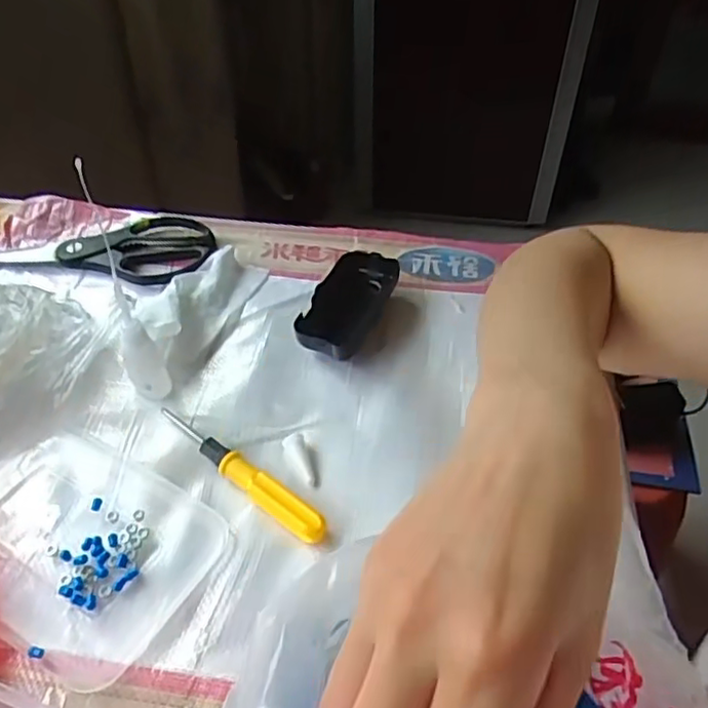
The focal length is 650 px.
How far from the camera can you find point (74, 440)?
0.432m

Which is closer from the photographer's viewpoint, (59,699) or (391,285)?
(59,699)

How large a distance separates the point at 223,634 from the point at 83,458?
0.511ft

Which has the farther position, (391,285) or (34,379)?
(391,285)

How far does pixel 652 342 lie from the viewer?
0.376 metres

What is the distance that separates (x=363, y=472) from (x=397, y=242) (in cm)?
25.8

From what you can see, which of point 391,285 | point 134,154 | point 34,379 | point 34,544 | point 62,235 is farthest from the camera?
point 134,154

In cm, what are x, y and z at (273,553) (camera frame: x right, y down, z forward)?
(-4.7, 11.7, 38.1)

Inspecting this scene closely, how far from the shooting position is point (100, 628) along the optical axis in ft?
1.144

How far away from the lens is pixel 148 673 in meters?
0.335

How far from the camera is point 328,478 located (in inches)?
16.55

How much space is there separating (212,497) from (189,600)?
66 millimetres

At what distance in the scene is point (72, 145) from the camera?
160.1 cm

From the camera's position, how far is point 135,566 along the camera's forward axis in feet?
1.214

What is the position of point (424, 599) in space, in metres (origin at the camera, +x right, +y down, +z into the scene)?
(0.020, 0.070, 0.184)

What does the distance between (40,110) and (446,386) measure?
54.92 inches

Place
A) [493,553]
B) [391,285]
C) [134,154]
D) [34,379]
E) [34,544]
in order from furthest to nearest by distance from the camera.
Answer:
1. [134,154]
2. [391,285]
3. [34,379]
4. [34,544]
5. [493,553]

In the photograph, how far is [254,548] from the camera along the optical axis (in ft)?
1.257

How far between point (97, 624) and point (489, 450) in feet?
0.826

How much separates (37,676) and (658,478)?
67.8 cm

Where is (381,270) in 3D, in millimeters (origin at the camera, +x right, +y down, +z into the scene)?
(23, -70, 544)

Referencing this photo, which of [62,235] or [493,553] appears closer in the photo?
[493,553]

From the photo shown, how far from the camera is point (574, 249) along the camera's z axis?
0.392 metres
